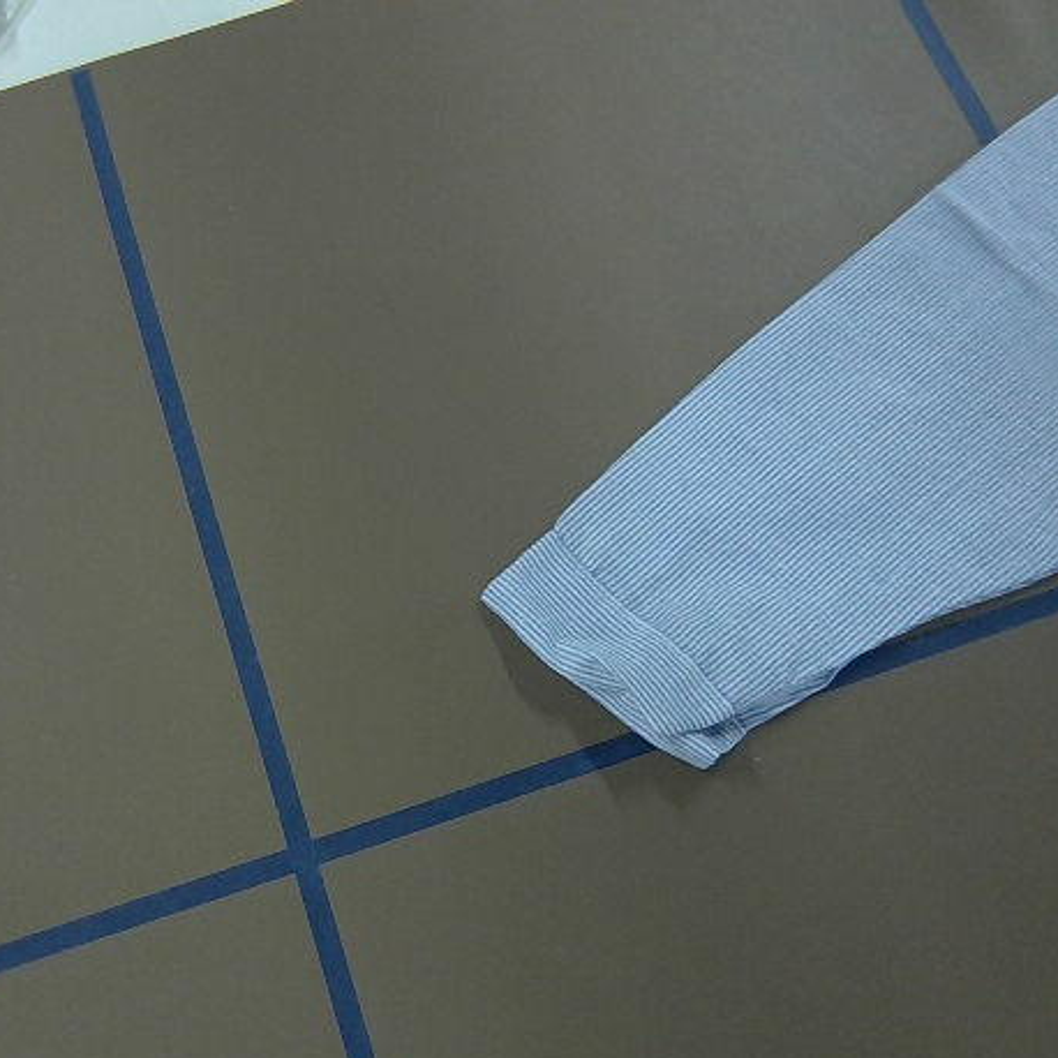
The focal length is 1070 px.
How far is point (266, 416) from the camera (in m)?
0.482
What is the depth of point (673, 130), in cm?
51.1
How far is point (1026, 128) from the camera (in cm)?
50.1
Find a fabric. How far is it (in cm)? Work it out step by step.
Pixel: (925, 440)
Endpoints: (802, 298), (1033, 580)
Span in pixels = √((1033 − 802)² + (580 − 298)²) = 365 px
Actual span ≈ 15.6 cm
Distance = focal length × actual span / span in pixels = 1070 × 15.6 / 365 = 45.7 cm
